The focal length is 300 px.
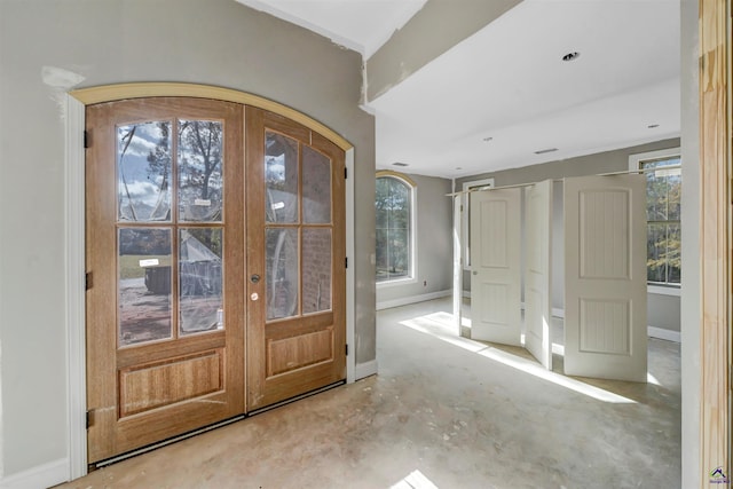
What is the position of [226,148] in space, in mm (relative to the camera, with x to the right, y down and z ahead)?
(-957, -656, 2037)

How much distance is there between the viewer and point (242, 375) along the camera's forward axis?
213 centimetres

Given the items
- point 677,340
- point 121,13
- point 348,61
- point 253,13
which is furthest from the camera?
point 677,340

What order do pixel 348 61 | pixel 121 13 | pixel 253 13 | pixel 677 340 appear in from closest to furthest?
pixel 121 13 < pixel 253 13 < pixel 348 61 < pixel 677 340

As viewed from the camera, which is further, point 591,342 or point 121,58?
point 591,342

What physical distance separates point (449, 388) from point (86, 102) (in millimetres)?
3201

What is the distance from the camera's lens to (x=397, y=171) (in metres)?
5.48

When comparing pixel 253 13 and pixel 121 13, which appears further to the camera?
pixel 253 13

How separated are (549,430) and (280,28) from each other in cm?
345

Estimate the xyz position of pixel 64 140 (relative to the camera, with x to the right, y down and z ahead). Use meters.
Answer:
(-1.61, -0.56, 1.60)

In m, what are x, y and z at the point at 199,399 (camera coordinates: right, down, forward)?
(-1.11, 1.03, 1.99)

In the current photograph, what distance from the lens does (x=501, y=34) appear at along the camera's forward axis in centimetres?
170

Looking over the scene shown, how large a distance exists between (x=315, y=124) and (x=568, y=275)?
270cm

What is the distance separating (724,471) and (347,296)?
7.13 feet

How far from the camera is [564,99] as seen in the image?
2502mm

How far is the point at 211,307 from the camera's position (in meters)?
2.02

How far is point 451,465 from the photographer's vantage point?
171 centimetres

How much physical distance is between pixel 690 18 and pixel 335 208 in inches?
82.5

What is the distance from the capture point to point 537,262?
326cm

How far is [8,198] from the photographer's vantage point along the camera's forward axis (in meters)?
1.48

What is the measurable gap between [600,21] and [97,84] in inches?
108

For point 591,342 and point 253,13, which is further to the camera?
point 591,342

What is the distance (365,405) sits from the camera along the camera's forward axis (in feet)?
7.61
